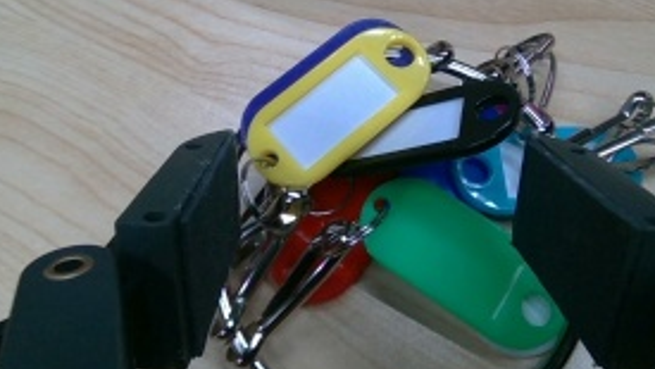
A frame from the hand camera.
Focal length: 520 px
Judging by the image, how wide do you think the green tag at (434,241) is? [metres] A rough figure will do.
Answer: The green tag at (434,241) has a width of 0.02 metres.
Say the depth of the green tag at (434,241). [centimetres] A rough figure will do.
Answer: Measured from the camera, the green tag at (434,241) is 11 centimetres away.
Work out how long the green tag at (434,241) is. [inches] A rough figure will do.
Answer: The actual length of the green tag at (434,241) is close to 2 inches.
